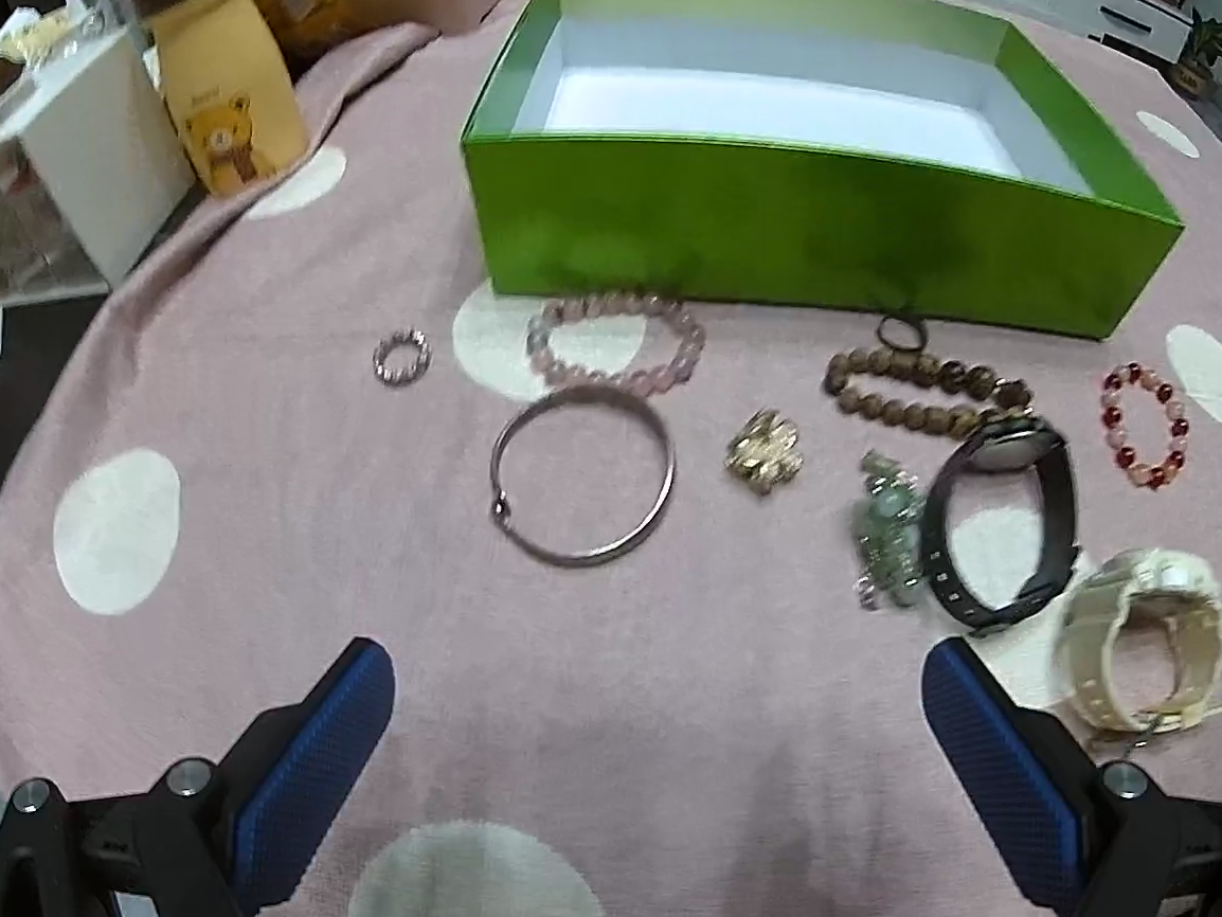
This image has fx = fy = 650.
> In 'from the camera, the yellow bear bottle seen at [228, 83] is on the ___ of the cream watch seen at [1138, 654]', which option is incorrect, left or right?
right
> If a hook dragged the cream watch seen at [1138, 654] horizontally until it reached the nearer side edge of the picture, would it move right or left?
right
> Which way, left or right, should the green charm be pushed, as seen from the camera, to bring it to the middle of the picture?
left
> Which edge of the photo, right or left, is the yellow bear bottle seen at [228, 83] farther from?
right
> If this image were mirrored left-to-right, would the black watch seen at [1003, 527] then be to the right or left of the gold flower brooch?
left
> Which image half, left or right, should the arm drop a lid in so it is on the other side from the black watch seen at [1003, 527]?
left
